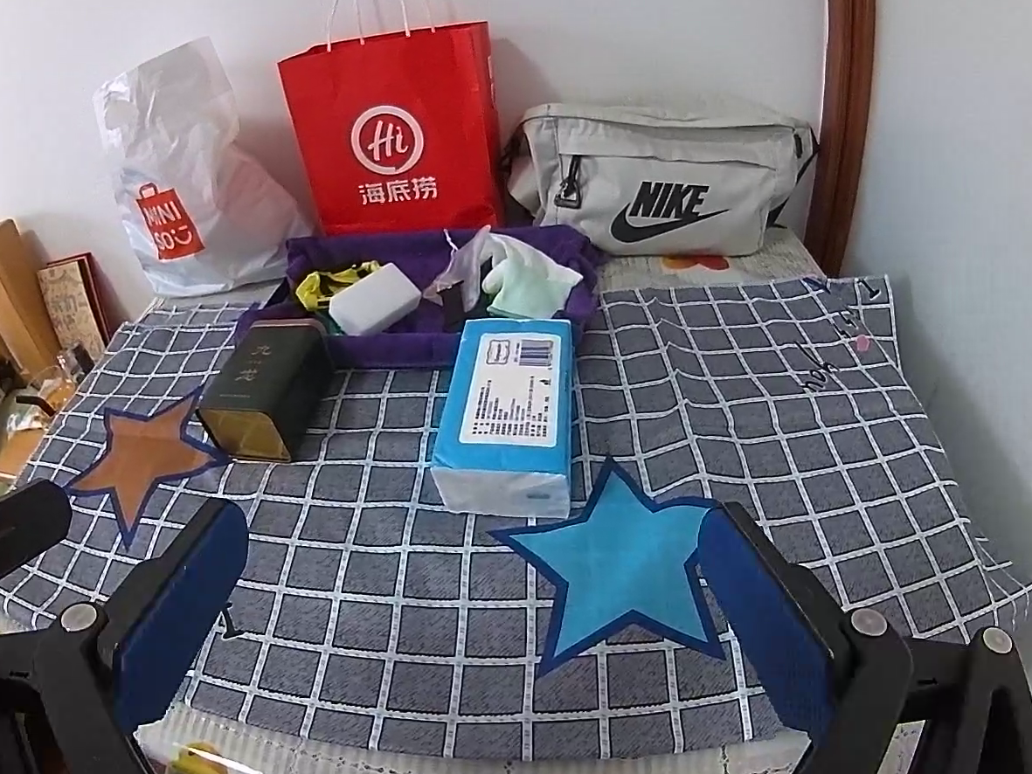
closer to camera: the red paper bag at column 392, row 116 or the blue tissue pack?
The blue tissue pack is closer.
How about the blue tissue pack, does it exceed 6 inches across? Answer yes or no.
No.
